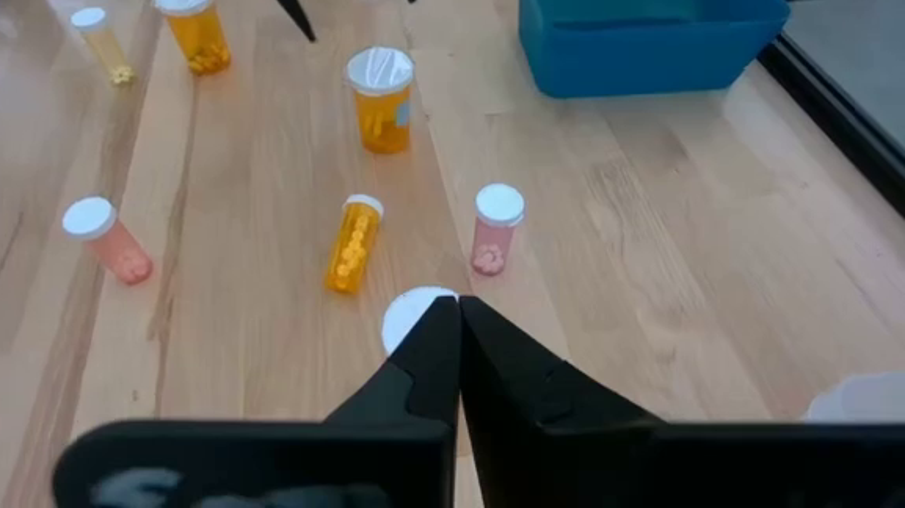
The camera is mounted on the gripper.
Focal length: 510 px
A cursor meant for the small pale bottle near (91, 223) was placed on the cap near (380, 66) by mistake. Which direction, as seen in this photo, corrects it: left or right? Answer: left
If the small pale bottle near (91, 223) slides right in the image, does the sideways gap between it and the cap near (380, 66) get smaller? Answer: yes
